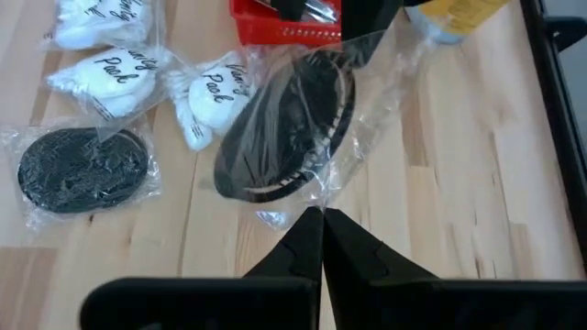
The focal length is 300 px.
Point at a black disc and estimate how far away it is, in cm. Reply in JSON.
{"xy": [83, 174], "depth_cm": 24.3}
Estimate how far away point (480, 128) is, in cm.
37.0
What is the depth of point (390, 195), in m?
0.32
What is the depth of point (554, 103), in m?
0.40
